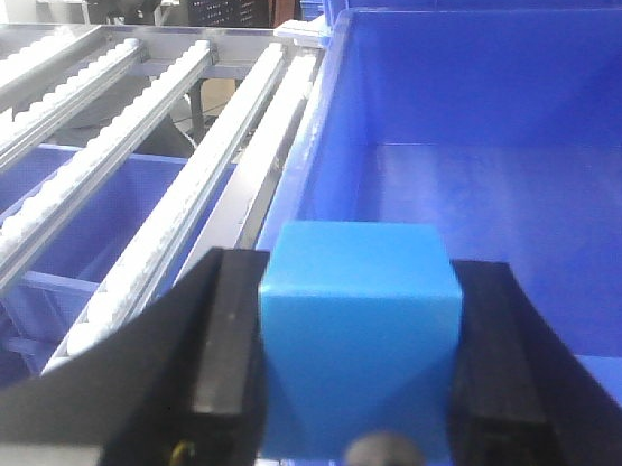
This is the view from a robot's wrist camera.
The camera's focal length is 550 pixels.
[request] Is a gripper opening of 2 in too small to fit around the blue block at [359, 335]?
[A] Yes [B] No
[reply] [B]
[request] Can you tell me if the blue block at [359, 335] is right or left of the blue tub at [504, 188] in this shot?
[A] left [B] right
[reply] [A]
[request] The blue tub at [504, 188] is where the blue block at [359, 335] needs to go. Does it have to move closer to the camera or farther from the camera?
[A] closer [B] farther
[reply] [B]
